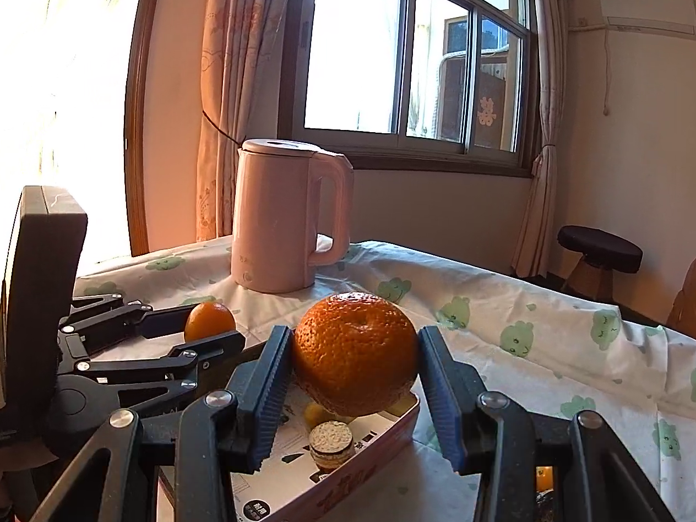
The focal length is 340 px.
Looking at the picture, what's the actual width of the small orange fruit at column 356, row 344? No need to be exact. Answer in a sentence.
The physical width of the small orange fruit at column 356, row 344 comes out to 4 centimetres.
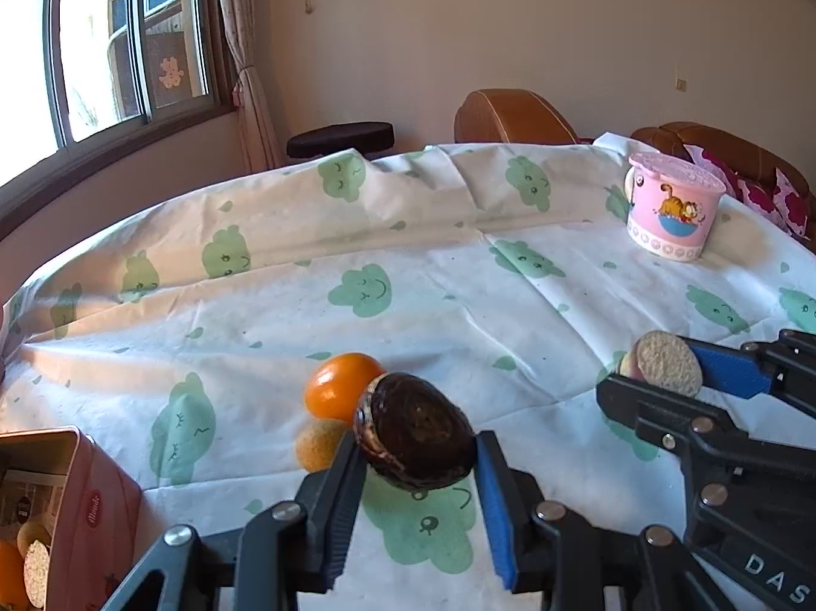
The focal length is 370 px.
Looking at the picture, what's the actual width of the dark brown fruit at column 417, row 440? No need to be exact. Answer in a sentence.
The physical width of the dark brown fruit at column 417, row 440 comes out to 4 centimetres.
